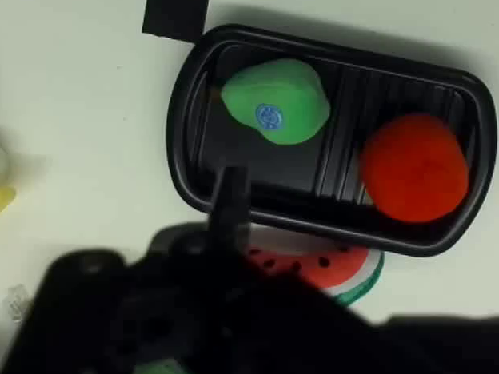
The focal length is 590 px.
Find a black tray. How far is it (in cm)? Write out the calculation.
Pixel: (312, 200)
Opposite edges: (168, 107), (491, 174)
Size in pixels = √((491 − 168)² + (174 − 107)²) = 330 px
Physical size ≈ 25.8 cm
Distance = focal length × physical size ÷ size in pixels = 590 × 25.8 ÷ 330 = 46.1 cm
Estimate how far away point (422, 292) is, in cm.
50.8
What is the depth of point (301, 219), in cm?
47.2
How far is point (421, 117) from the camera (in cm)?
44.8
